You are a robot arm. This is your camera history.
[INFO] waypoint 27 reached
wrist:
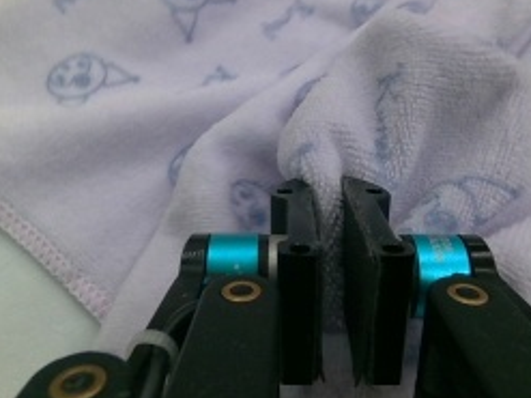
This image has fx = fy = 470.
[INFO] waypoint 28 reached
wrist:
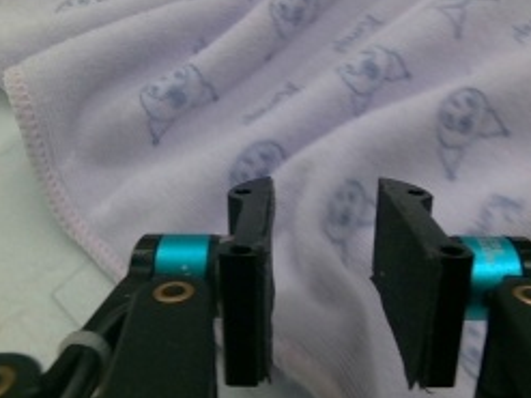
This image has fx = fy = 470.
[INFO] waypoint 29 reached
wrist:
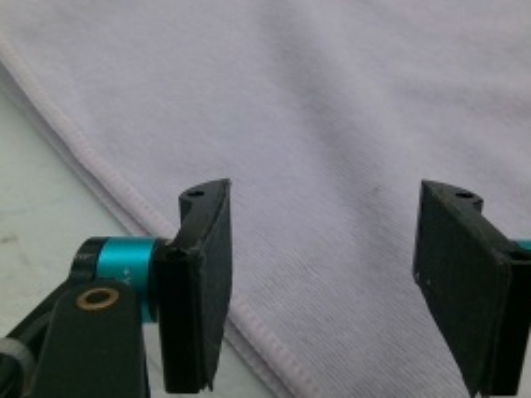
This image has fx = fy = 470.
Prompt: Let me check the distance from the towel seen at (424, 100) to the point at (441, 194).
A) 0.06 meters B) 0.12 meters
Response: B) 0.12 meters

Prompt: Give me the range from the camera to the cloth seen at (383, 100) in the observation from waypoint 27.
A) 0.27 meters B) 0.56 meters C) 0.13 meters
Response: C) 0.13 meters

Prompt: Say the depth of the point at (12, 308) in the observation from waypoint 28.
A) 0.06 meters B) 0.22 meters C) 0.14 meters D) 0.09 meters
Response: C) 0.14 meters

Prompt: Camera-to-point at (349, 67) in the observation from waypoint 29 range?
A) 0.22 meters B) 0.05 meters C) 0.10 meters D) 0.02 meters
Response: A) 0.22 meters

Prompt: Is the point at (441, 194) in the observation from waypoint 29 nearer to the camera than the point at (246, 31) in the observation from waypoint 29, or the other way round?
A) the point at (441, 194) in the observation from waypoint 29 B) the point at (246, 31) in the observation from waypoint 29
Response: A) the point at (441, 194) in the observation from waypoint 29

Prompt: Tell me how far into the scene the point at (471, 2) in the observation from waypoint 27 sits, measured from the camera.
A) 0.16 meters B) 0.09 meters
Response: A) 0.16 meters

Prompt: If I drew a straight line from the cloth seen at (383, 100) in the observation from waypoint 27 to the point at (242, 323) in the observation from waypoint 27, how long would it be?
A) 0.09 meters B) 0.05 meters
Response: A) 0.09 meters

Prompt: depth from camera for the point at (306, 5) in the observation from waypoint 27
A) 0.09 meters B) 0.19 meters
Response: B) 0.19 meters

